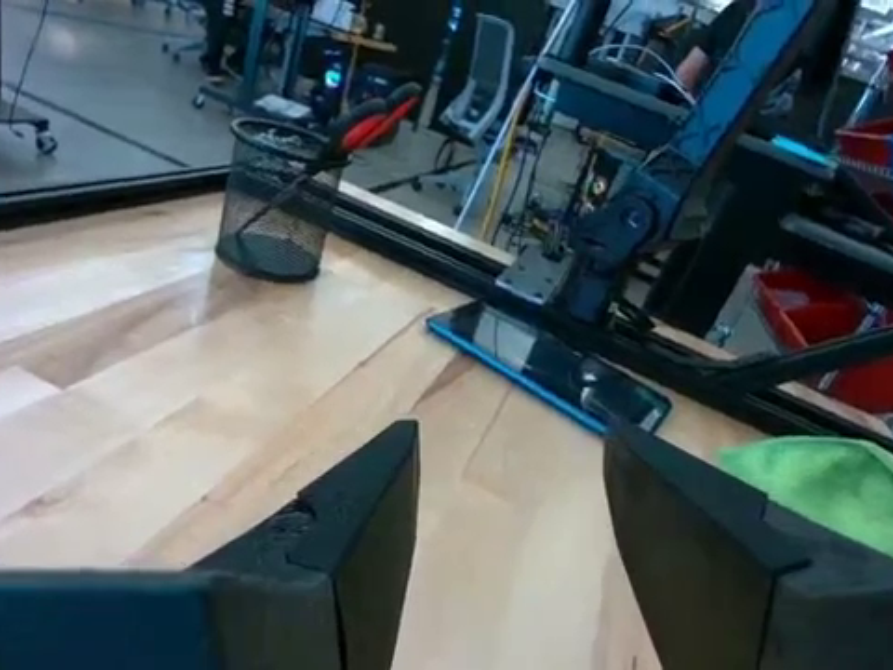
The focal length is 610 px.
Up or down in image to aim the fingers at the lime microfiber cloth at x=871, y=494: down
gripper advance to level with the lime microfiber cloth at x=871, y=494: 21.0 cm
hand lateral shift for the lime microfiber cloth at x=871, y=494: right 23.8 cm
